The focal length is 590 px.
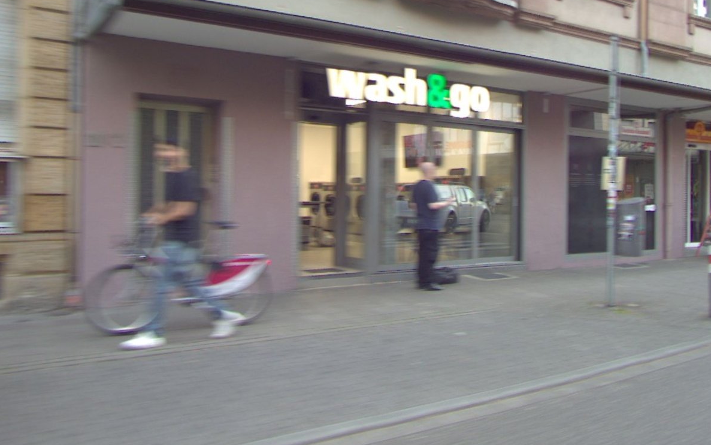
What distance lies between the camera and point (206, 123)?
7.52m

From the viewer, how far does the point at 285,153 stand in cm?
770

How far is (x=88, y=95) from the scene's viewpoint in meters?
6.32

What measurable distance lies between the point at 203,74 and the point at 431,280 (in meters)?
4.02

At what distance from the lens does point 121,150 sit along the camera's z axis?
6536 millimetres

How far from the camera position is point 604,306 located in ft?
24.1

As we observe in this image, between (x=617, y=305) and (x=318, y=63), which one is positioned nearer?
(x=617, y=305)

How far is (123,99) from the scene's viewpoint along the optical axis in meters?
6.51

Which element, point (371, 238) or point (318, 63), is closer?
point (318, 63)

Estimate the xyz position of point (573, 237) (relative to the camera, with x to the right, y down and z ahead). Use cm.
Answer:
(399, 24, 1123)

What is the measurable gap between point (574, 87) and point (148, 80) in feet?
23.7

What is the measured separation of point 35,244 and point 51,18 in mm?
2389

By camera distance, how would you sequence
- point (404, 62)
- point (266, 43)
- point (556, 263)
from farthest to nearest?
point (556, 263), point (404, 62), point (266, 43)

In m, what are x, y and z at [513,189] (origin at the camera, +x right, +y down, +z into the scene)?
(2.69, -0.55, 10.37)

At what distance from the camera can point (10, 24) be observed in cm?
613

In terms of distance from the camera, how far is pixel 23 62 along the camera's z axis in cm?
604

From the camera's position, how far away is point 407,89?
8.19m

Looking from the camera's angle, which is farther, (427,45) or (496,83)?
(496,83)

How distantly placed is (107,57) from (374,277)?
15.1ft

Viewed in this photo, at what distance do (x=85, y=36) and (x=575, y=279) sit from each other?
24.2ft

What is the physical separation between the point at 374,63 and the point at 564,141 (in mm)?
4406

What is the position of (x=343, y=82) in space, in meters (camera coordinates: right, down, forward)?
(-0.16, -1.76, 7.66)

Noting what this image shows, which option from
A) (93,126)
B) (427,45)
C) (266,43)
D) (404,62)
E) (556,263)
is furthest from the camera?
(556,263)
